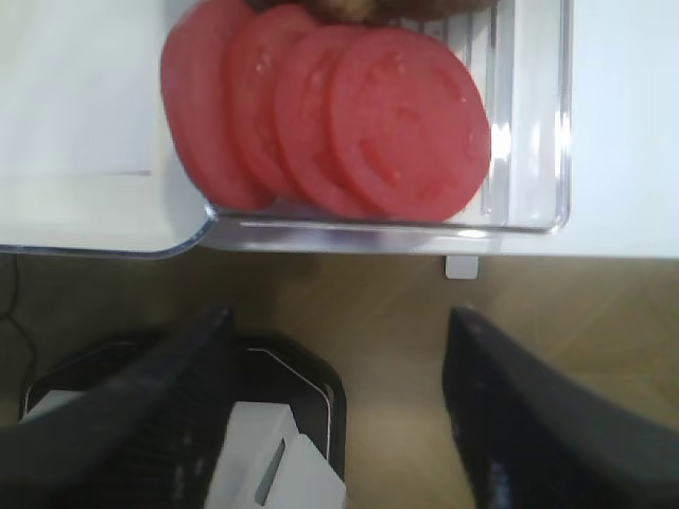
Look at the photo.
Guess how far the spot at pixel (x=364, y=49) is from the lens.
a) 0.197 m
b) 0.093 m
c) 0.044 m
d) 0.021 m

a) 0.197 m

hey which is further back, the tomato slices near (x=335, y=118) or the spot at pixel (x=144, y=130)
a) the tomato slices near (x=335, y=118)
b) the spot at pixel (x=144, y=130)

b) the spot at pixel (x=144, y=130)

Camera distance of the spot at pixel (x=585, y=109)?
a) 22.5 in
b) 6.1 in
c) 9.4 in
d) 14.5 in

c) 9.4 in

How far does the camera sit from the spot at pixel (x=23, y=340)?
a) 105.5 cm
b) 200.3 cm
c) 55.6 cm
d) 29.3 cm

a) 105.5 cm

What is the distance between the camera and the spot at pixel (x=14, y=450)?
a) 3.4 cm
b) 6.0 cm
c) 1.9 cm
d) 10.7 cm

b) 6.0 cm

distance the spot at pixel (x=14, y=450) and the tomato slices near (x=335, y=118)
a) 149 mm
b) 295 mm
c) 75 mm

a) 149 mm

